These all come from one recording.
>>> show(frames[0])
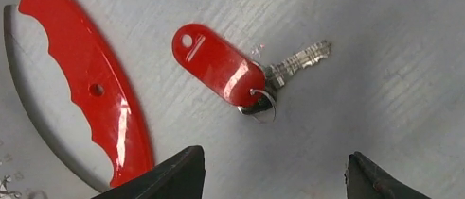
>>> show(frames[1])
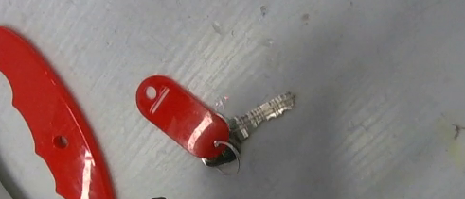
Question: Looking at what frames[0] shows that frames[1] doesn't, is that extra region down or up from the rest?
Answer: down

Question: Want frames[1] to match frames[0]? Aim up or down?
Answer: down

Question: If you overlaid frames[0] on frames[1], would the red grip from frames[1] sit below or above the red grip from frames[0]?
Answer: below

